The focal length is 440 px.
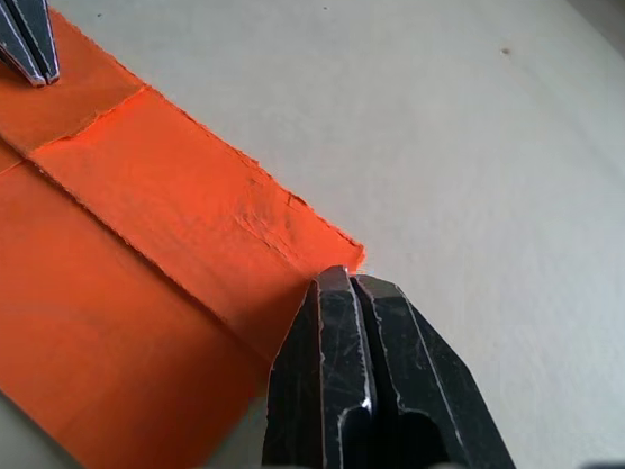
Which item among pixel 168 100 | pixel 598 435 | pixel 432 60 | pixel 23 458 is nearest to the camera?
pixel 23 458

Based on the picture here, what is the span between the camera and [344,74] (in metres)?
0.142

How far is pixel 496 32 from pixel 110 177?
15.2cm

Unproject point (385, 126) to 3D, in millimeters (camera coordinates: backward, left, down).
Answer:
(-136, -22, -33)

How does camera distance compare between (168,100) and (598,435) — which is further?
(168,100)

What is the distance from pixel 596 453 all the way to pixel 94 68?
0.162 m

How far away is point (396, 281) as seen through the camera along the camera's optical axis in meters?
0.112

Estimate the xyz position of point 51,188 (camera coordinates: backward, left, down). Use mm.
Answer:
(-105, 62, -11)

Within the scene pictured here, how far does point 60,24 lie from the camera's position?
12.9 cm

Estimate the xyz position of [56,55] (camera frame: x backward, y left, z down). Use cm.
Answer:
(-12.3, 7.2, -5.0)

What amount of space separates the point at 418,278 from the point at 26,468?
9.1cm

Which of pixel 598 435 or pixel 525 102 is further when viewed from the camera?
pixel 525 102

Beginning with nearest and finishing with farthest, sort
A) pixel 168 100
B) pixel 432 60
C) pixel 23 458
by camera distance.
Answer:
pixel 23 458
pixel 168 100
pixel 432 60

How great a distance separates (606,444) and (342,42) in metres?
0.138

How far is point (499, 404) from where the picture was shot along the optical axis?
0.102m

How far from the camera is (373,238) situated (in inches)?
4.59

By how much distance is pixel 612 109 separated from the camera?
0.165 m

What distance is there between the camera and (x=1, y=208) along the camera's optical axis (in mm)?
100

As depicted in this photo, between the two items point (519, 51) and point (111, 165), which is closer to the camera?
point (111, 165)

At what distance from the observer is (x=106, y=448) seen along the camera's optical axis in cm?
8.3

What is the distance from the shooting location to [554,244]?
0.417ft

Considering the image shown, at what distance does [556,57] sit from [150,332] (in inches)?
7.05

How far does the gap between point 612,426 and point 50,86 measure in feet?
0.547
